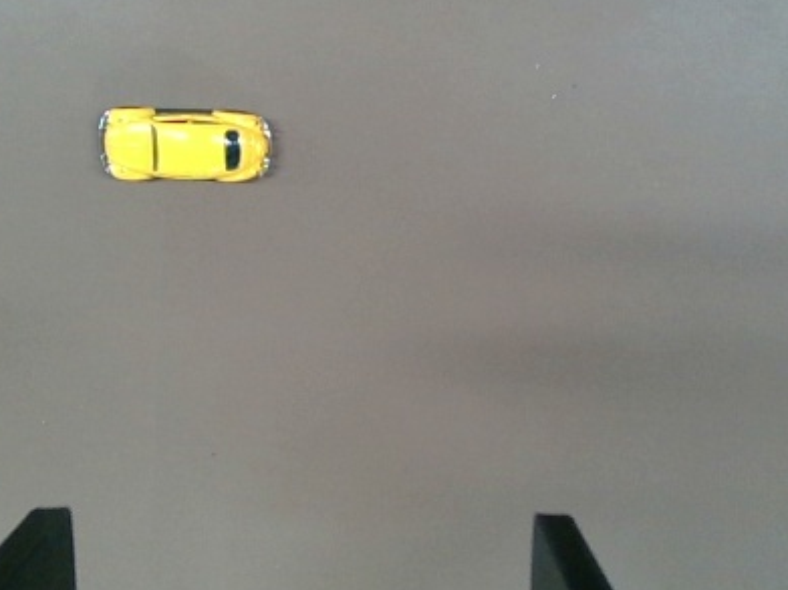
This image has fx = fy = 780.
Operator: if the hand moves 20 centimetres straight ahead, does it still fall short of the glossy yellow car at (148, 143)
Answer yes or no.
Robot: Yes.
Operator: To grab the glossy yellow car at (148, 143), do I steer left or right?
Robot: Left.
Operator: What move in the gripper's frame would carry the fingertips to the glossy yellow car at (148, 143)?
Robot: 12.2 centimetres left / 8.6 centimetres up / 34.8 centimetres forward.
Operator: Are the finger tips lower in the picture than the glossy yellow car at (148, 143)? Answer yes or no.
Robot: Yes.
